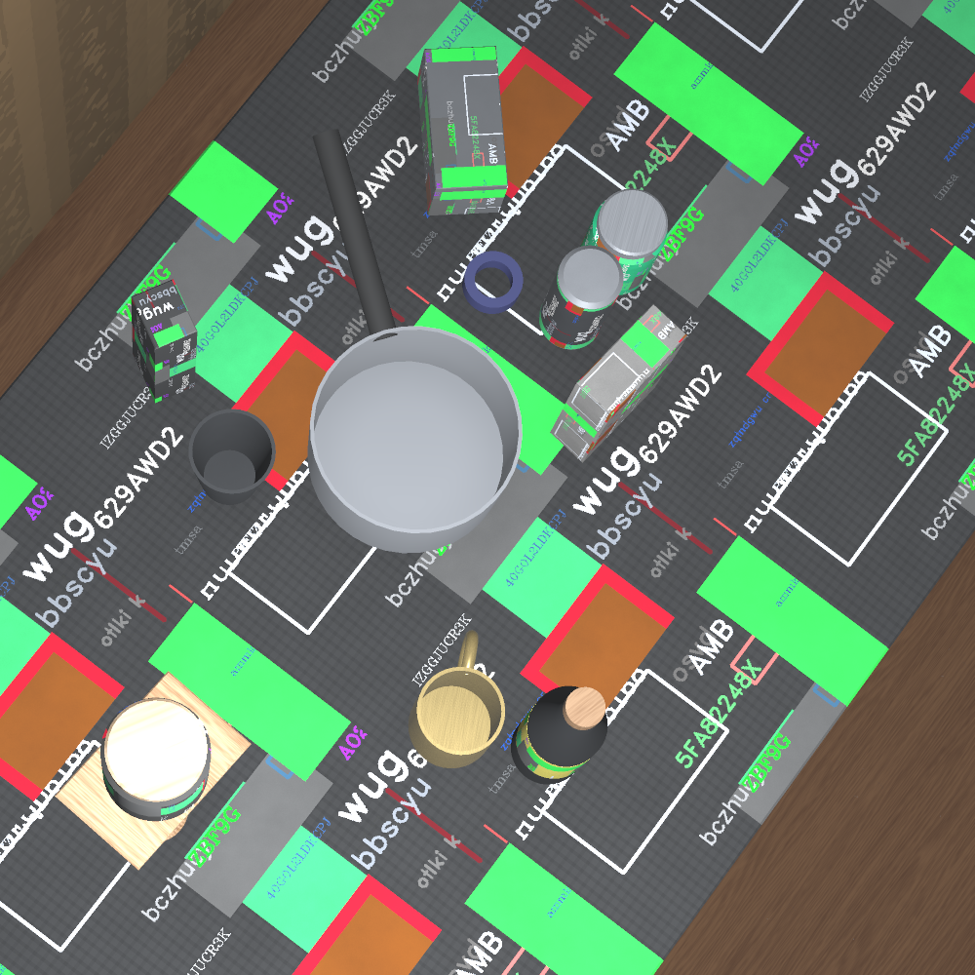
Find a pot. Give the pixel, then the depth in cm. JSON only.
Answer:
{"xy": [405, 411], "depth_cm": 257.2}

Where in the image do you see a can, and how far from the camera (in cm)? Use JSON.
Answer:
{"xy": [580, 296], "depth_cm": 247.3}

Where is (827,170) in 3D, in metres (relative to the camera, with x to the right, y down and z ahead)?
(0.291, -0.272, 2.660)

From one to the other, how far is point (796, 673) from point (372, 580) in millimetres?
357

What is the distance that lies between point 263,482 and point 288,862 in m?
0.312

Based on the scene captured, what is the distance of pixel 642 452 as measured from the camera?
2590 millimetres

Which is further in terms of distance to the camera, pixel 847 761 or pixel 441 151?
pixel 847 761

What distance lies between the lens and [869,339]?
2632 mm

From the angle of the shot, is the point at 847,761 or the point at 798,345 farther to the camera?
the point at 847,761

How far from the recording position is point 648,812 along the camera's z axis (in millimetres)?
2526

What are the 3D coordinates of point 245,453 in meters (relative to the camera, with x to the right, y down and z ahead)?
(-0.199, -0.028, 2.547)

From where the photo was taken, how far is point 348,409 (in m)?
2.567

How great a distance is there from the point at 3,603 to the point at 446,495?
1.216 ft

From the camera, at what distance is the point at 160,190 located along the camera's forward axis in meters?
3.561

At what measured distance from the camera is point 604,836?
2.518 metres

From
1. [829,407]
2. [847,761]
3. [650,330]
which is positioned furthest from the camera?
[847,761]

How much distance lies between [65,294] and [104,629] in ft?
3.539

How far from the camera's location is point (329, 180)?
2.493 m

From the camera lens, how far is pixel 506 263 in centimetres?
259.3
